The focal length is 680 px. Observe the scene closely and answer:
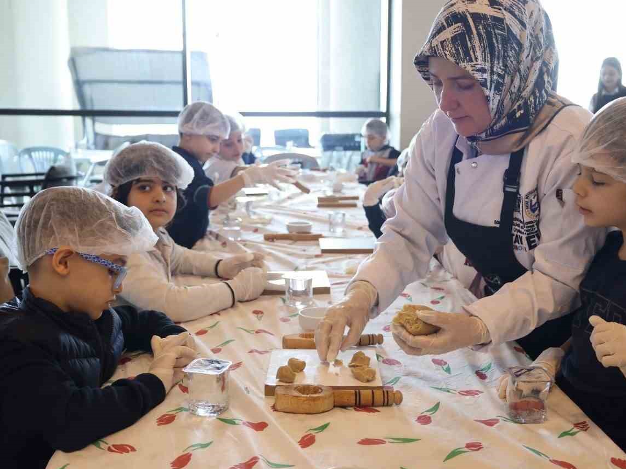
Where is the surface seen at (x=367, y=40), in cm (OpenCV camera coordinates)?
(60, -211, 740)

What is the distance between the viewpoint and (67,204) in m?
1.37

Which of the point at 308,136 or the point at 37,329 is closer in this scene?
the point at 37,329

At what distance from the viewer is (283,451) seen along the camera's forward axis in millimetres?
1114

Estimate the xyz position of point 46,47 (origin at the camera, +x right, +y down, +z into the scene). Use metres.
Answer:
(-2.66, -1.88, 6.98)

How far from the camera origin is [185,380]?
138cm

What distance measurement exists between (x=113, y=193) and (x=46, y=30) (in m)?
5.53

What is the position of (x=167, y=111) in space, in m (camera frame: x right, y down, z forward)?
(-1.51, -1.28, 7.19)

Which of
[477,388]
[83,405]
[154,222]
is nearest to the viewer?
[83,405]

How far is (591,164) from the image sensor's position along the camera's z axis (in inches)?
52.7

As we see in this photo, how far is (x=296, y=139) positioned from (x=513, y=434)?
6456 mm

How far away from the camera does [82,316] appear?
54.1 inches

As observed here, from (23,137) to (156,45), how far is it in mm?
1649

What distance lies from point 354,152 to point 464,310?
6251 mm

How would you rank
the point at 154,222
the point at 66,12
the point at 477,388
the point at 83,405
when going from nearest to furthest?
the point at 83,405 → the point at 477,388 → the point at 154,222 → the point at 66,12

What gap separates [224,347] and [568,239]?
82cm

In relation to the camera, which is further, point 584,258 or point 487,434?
point 584,258

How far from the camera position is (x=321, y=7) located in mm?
7299

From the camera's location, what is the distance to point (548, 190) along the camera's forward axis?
1471 mm

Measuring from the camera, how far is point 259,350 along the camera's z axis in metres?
1.59

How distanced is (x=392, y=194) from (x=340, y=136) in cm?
532

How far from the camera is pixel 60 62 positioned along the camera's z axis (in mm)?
7018

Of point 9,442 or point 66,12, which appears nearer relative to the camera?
point 9,442
